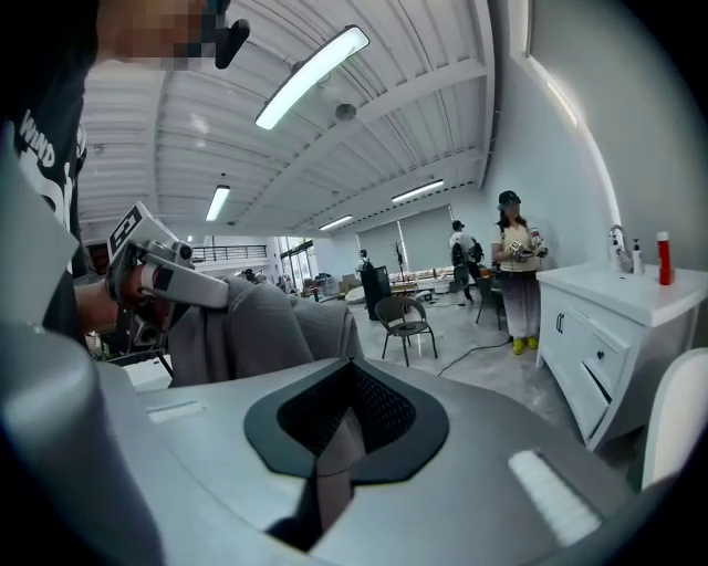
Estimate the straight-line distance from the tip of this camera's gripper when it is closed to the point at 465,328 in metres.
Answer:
2.436

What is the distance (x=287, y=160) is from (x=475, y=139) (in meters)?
3.118

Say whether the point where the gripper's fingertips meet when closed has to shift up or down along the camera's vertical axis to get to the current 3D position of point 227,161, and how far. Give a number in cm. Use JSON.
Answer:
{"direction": "up", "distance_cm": 158.6}

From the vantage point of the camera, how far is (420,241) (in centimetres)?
439.6

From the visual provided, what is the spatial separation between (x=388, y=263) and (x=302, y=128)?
12.137 feet

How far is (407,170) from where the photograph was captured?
272.2 cm

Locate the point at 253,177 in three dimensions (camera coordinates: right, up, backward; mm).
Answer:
(-1585, 1562, -2156)

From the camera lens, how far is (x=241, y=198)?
8.423ft

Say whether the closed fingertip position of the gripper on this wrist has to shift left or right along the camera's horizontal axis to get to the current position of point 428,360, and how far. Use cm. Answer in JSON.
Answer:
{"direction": "right", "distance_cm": 75.5}

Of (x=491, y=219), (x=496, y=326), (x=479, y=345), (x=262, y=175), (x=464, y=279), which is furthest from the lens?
(x=491, y=219)

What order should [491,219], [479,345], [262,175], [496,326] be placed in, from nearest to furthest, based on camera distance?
[479,345] → [496,326] → [262,175] → [491,219]

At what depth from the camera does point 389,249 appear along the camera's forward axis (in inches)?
179.10

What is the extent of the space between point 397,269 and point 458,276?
194.1 cm

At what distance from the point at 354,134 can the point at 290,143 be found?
863mm

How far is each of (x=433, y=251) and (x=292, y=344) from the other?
191.11 inches

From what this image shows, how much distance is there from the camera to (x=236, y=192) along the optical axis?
2.352 metres

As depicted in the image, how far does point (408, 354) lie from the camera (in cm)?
170.1

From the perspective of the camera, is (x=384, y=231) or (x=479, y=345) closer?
(x=479, y=345)

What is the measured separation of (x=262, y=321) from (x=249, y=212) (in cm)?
390.3

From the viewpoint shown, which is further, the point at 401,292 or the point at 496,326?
the point at 401,292

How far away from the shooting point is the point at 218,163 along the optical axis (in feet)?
5.160

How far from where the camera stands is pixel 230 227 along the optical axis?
3271 mm

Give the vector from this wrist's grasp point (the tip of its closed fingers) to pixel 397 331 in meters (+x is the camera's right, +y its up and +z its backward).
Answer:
(0.430, -0.483, -1.425)

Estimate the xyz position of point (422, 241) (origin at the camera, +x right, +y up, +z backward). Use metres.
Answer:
(1.901, 0.967, -4.389)

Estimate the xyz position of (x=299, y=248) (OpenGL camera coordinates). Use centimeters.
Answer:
(-146.4, 74.4, -426.0)

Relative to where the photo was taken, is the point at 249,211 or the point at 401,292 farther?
the point at 401,292

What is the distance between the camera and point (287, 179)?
2.282 metres
